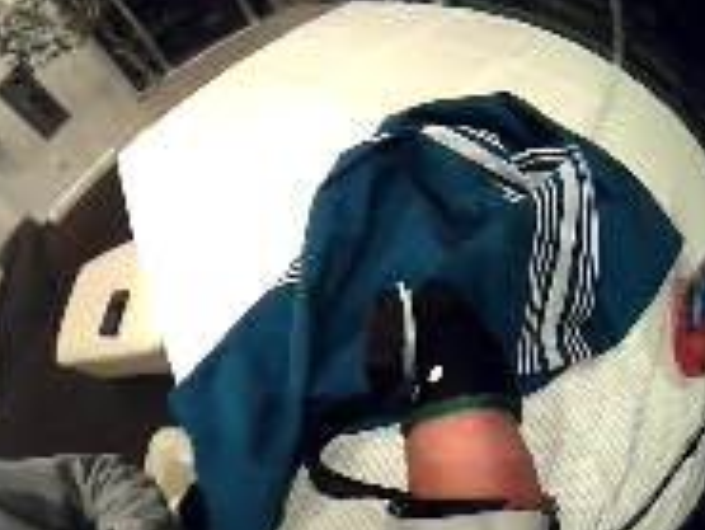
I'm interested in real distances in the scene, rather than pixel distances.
Prompt: Distance from the point at (299, 318) to the point at (249, 203)? Reply in plain English.
Response: ~219 mm

Prompt: Range to the point at (299, 318)? Reply in plain English.
Response: About 187 mm.

Prompt: Report the depth value at the point at (249, 203). Reply in plain English.
Response: Approximately 351 mm.

Prompt: What's the spatial distance between the point at (207, 162) and the point at (161, 303)? Reply in plain English.
Response: ~255 mm

